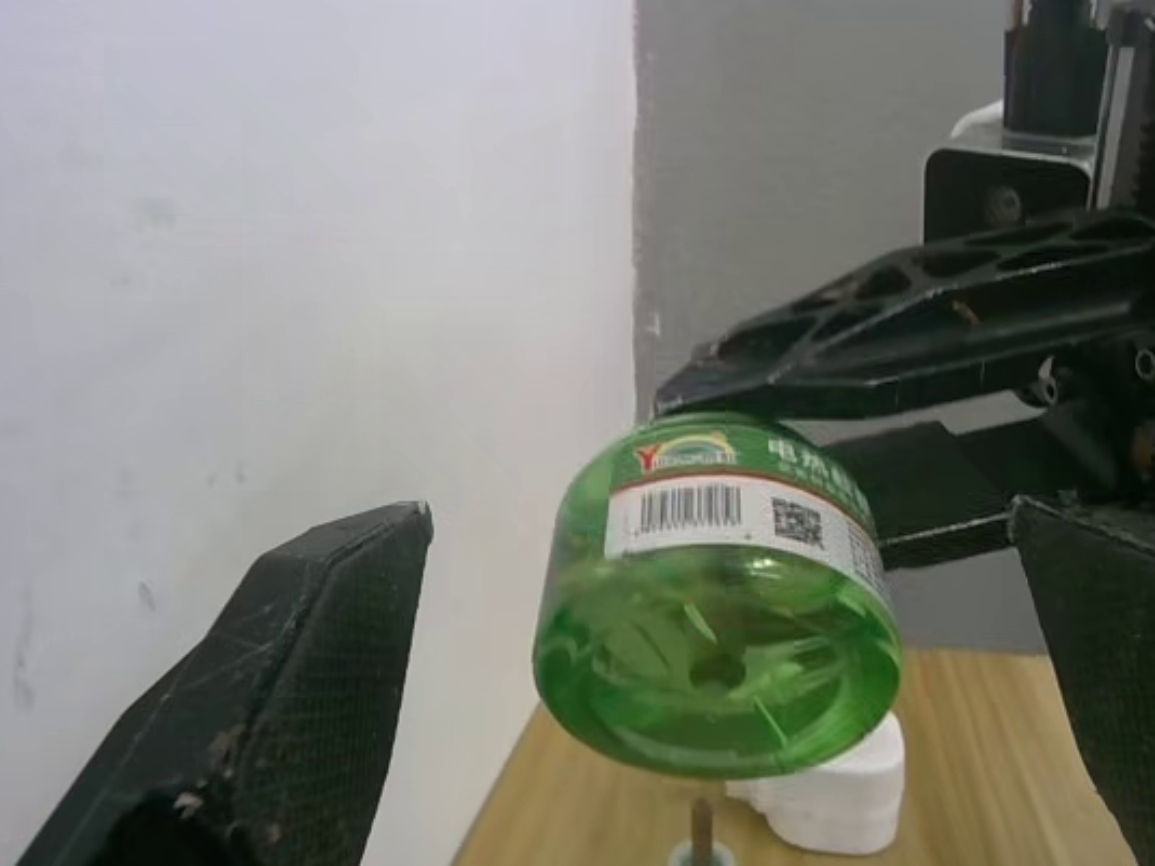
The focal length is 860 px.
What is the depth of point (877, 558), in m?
0.106
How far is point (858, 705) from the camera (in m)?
0.105
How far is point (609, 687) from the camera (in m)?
0.103
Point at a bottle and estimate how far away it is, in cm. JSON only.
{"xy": [715, 629], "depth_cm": 9.8}
